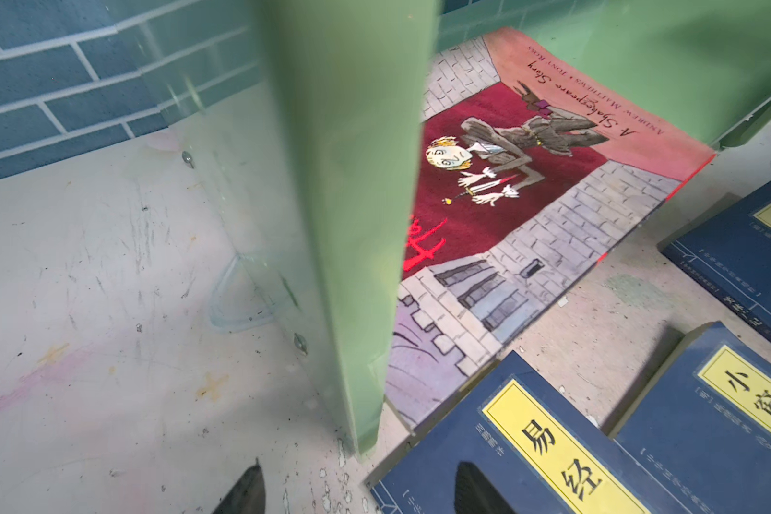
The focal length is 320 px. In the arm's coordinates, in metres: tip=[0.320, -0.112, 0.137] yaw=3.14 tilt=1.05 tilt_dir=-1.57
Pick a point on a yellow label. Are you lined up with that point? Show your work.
Yellow label: at (609, 508)
Going straight down, the gripper lands at: (359, 502)
Error right in the picture: about 0.140 m
Error up in the picture: about -0.006 m
Picture right, in the arm's axes = (cos(yaw), sin(yaw)) = (cos(3.14), sin(3.14)) = (-1.000, 0.002)
Picture up, in the arm's axes = (-sin(yaw), cos(yaw)) = (-0.002, -1.000)
Move = error right * picture right + error up * picture up = 0.140 * (-1.000, 0.002) + (-0.006) * (-0.002, -1.000) = (-0.140, 0.006) m
Goal = tip + move = (0.320, -0.112) + (-0.140, 0.006) = (0.180, -0.106) m
Distance to move = sqrt((-0.140)^2 + 0.006^2) = 0.140 m
Lined up (within 0.02 m)? 0.140 >= 0.02, so no
